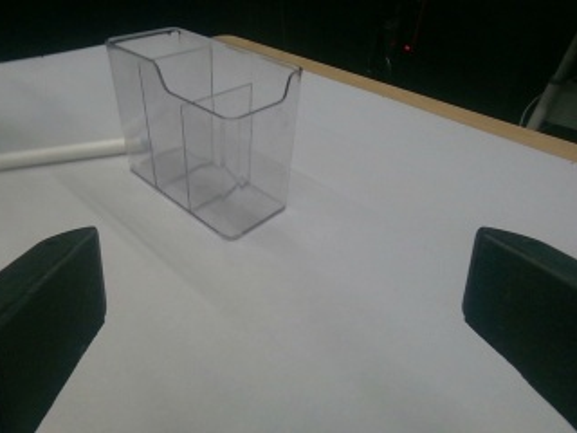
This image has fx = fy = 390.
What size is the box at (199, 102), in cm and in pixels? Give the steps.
Physical span ≈ 12.4 cm
Edges: (188, 211), (206, 39)
Span in pixels = √((206 − 188)² + (211 − 39)²) = 173 px
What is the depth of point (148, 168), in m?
0.299
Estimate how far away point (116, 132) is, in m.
0.380
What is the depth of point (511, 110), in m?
1.655
